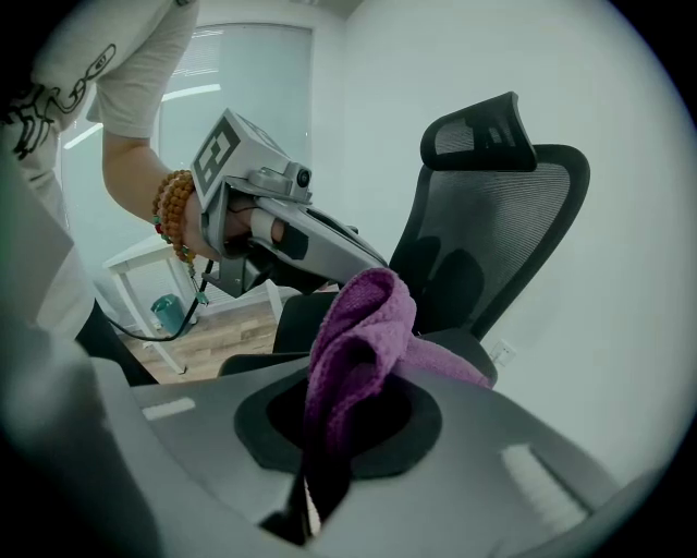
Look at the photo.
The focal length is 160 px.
> what is distance between point <363, 312> and point <300, 171>
[inches]
Around 5.3 inches.
> Of point <431, 240> and point <300, 171>, which lies nearer to the camera?
Point <300, 171>.
> camera to point <363, 312> distance pls
[inches]
It's about 3.5 inches away.
